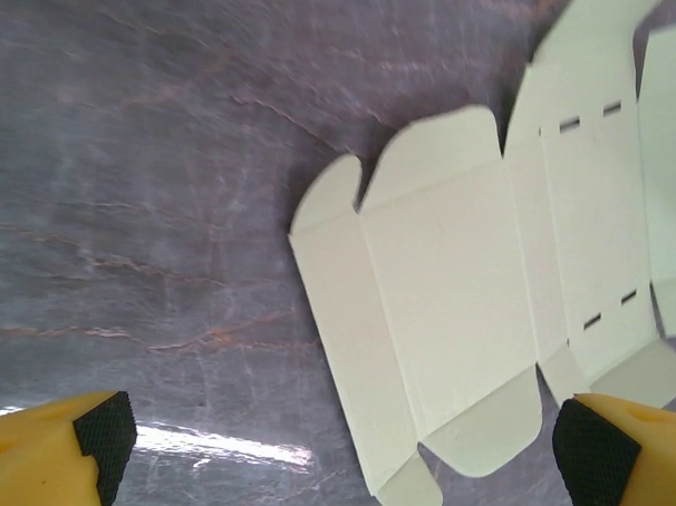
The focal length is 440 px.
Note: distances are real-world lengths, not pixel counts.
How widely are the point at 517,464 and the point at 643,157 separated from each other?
0.25m

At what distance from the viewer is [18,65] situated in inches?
5.63

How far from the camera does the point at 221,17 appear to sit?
171mm

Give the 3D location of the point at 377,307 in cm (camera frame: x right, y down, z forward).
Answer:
(2.0, 2.8, 22.4)

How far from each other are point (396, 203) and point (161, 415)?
144 millimetres

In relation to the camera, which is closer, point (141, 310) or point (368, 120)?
point (141, 310)

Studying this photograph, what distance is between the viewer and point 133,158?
163mm

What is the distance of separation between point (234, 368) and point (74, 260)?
0.08m

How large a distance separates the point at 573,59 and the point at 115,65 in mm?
266

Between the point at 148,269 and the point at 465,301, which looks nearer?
the point at 148,269

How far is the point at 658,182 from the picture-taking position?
34.5 centimetres

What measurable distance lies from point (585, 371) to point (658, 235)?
0.13 meters

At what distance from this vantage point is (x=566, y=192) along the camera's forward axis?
28.8 cm

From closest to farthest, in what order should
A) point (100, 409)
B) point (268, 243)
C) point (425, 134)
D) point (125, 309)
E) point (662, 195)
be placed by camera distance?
1. point (100, 409)
2. point (125, 309)
3. point (268, 243)
4. point (425, 134)
5. point (662, 195)

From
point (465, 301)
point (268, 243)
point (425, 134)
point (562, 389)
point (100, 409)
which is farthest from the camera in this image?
point (562, 389)

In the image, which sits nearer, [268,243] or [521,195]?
[268,243]

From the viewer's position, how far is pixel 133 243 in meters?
0.17

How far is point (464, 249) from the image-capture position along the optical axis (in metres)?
0.25

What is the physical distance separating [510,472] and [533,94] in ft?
0.81

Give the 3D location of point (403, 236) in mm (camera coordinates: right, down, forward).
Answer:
(34, -8, 228)

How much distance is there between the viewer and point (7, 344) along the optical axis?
151 mm

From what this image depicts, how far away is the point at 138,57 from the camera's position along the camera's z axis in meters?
0.16

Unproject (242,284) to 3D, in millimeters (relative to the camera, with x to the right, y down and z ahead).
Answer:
(-41, 14, 190)
